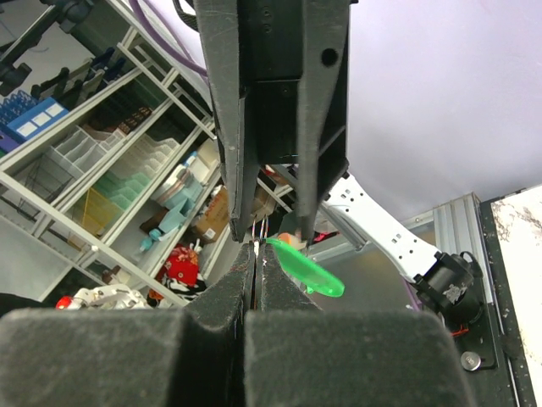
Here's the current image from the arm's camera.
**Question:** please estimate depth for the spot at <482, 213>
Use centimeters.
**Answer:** 70.9 cm

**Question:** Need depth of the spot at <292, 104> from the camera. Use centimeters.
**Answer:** 18.6 cm

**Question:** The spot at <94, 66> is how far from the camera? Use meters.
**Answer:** 2.521 m

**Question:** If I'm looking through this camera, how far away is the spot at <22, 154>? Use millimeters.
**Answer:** 1743 mm

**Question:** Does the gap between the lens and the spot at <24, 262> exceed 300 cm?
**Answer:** Nope

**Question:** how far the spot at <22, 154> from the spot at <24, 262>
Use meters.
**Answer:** 0.715 m

